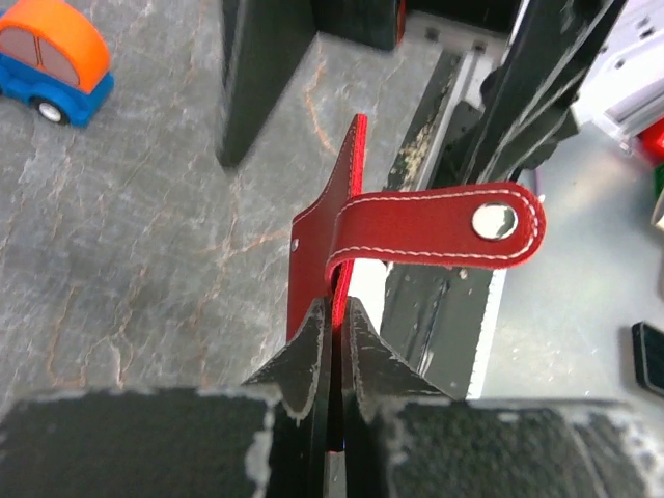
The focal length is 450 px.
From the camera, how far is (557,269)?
0.511 meters

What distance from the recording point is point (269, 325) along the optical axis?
0.356 m

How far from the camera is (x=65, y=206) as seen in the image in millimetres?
328

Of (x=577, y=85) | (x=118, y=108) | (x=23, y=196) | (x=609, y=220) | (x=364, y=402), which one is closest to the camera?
(x=364, y=402)

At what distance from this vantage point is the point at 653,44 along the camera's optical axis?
330mm

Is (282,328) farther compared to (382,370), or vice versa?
(282,328)

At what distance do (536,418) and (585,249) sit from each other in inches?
23.48

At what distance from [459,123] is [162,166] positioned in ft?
1.132

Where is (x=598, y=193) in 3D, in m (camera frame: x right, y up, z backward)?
(0.366, 0.076, -0.604)

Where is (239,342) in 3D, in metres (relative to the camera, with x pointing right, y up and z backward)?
(-0.070, -0.071, -0.341)

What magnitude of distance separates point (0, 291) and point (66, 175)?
9.4cm

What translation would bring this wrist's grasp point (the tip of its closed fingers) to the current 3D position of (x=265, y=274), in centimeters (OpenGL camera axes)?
(-5.7, -0.2, -22.1)

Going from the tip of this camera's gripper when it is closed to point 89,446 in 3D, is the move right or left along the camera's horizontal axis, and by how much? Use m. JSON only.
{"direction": "left", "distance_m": 0.019}

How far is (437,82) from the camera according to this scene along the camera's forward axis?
0.556 meters

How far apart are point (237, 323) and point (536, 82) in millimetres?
277

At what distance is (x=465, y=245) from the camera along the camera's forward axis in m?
0.098

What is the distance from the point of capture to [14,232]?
30.9cm

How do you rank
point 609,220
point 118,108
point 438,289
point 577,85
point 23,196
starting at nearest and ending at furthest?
point 577,85 < point 23,196 < point 118,108 < point 438,289 < point 609,220

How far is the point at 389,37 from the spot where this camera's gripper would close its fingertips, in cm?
11.4

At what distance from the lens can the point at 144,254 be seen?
338 millimetres

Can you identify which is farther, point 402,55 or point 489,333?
point 402,55

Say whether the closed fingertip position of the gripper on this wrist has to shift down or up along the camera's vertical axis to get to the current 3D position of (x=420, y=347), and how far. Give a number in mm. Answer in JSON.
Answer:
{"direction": "down", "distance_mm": 69}

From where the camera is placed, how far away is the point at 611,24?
0.453ft

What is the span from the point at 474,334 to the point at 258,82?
0.338m

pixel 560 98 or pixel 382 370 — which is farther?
pixel 560 98

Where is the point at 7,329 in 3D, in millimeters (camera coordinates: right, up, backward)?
(-205, -51, -287)

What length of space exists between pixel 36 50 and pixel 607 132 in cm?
72.8
